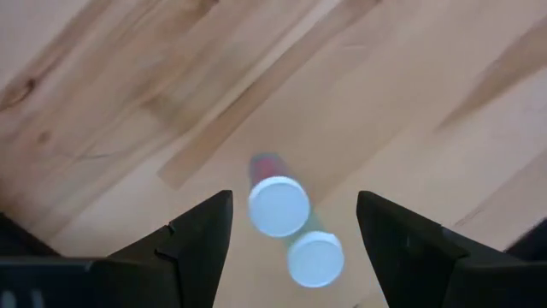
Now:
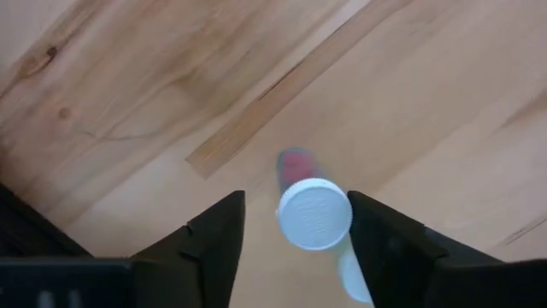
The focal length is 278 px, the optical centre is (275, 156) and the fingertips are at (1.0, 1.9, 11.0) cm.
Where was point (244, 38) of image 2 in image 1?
[202, 64]
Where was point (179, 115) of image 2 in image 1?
[149, 133]
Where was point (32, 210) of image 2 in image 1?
[16, 226]
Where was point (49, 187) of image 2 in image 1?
[32, 205]
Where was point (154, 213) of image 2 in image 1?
[130, 223]
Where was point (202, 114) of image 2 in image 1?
[170, 132]
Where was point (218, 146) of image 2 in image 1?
[186, 159]
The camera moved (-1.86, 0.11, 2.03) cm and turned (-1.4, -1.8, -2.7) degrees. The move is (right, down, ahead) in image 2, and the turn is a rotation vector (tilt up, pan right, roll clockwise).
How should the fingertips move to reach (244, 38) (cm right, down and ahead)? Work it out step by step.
Match in image 1: (202, 64)
Lens distortion: small
Corrected for the turn = (202, 64) rotated by (1.4, 1.8, 2.7) degrees = (215, 54)
Disparity in x = 215 − 244 = -29 px
Pixels from centre = 215 − 275 = -60 px
Depth = (focal length × move right − pixels from centre × move ahead) / disparity = (278 × (-1.86) − (-60) × 2.03) / (-29) = (-517.08 − (-121.8)) / (-29) = -395.28 / (-29) = 13.6 cm
Right of the camera = (x − centre x) × depth / focal length = (244 − 275) × 13.6 / 278 = -1.5 cm
Down from the camera = (y − centre y) × depth / focal length = (38 − 156) × 13.6 / 278 = -5.8 cm
From the fingertips = (right, down, depth) − fingertips = (-1.5, -5.8, 13.6) − (1.0, 1.9, 11.0) = (-2.5, -7.7, 2.6) cm
Would the fingertips close on that exact spot? no
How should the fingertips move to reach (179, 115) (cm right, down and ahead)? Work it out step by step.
Match in image 1: (149, 133)
Lens distortion: small
Corrected for the turn = (149, 133) rotated by (1.4, 1.8, 2.7) degrees = (160, 121)
Disparity in x = 160 − 179 = -19 px
Pixels from centre = 160 − 275 = -115 px
Depth = (focal length × move right − pixels from centre × move ahead) / disparity = (278 × (-1.86) − (-115) × 2.03) / (-19) = (-517.08 − (-233.45)) / (-19) = -283.63 / (-19) = 14.9 cm
Right of the camera = (x − centre x) × depth / focal length = (179 − 275) × 14.9 / 278 = -5.1 cm
Down from the camera = (y − centre y) × depth / focal length = (115 − 156) × 14.9 / 278 = -2.2 cm
From the fingertips = (right, down, depth) − fingertips = (-5.1, -2.2, 14.9) − (1.0, 1.9, 11.0) = (-6.1, -4.1, 3.9) cm
Would the fingertips close on that exact spot? no
